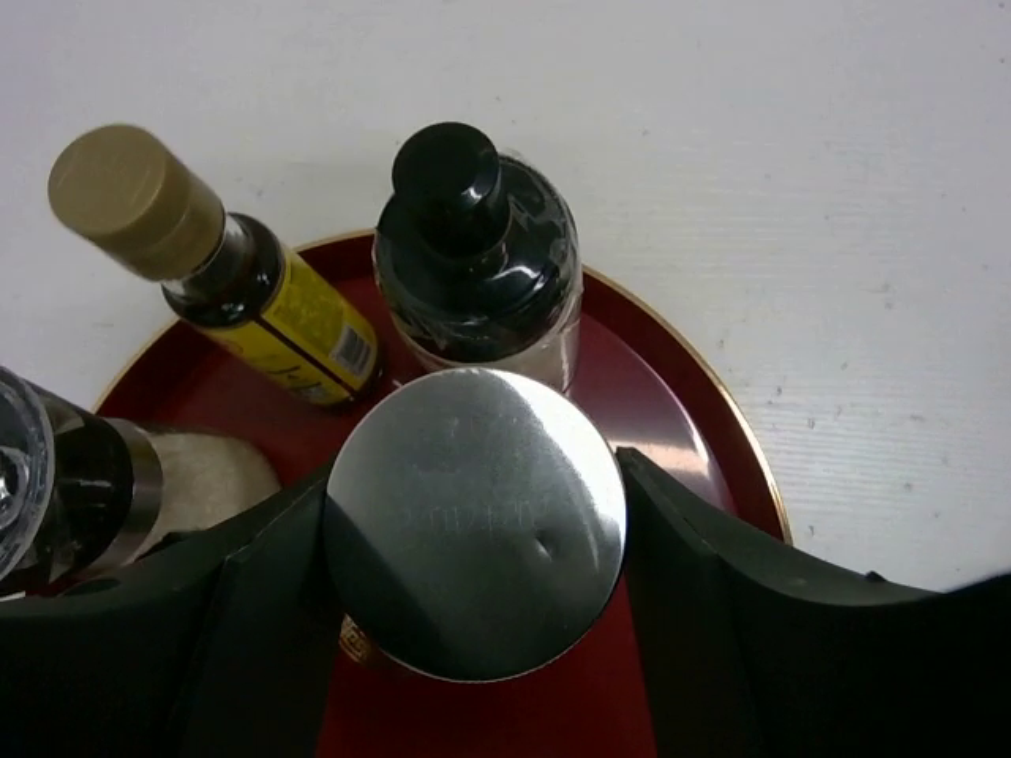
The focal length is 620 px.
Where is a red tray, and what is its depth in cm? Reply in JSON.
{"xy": [654, 398], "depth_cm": 26.7}
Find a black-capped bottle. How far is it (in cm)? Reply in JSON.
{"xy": [479, 272], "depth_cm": 16.3}
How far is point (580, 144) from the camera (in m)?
0.304
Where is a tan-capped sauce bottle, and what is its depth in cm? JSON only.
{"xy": [124, 193], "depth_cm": 13.5}
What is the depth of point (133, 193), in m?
0.135
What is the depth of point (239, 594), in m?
0.081
